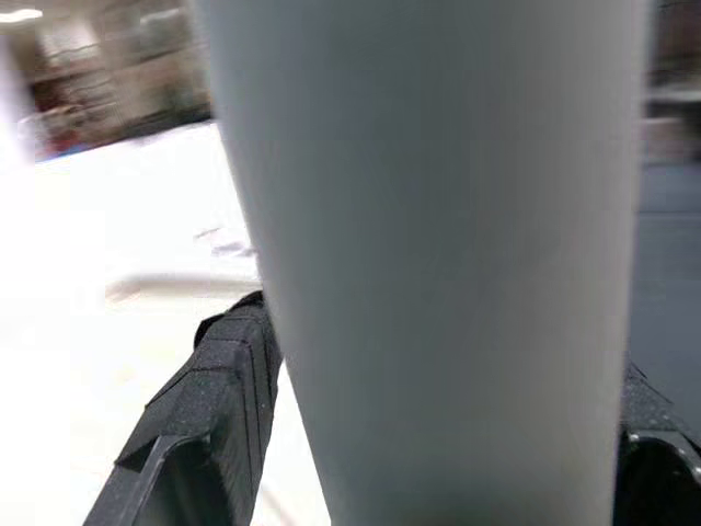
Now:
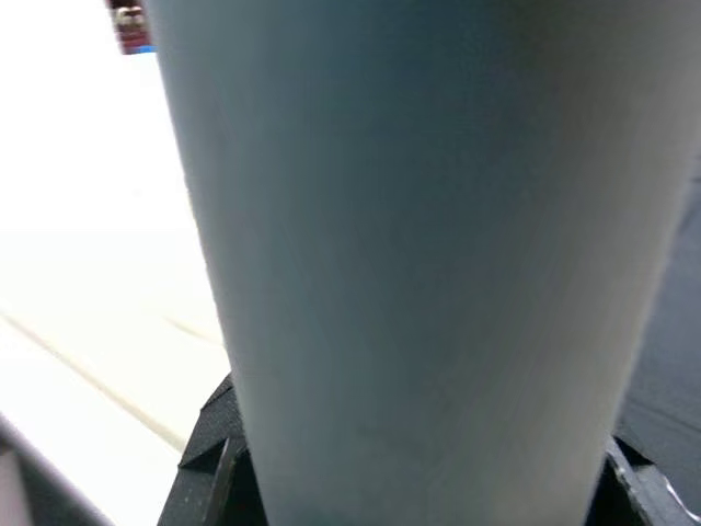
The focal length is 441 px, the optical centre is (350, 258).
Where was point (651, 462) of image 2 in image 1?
on the gripper
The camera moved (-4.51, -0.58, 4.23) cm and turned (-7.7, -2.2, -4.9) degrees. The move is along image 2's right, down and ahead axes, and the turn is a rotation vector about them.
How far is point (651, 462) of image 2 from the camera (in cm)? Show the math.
Same point in image 1: it moves with the camera, so can't triangulate
Estimated depth: about 6.4 cm
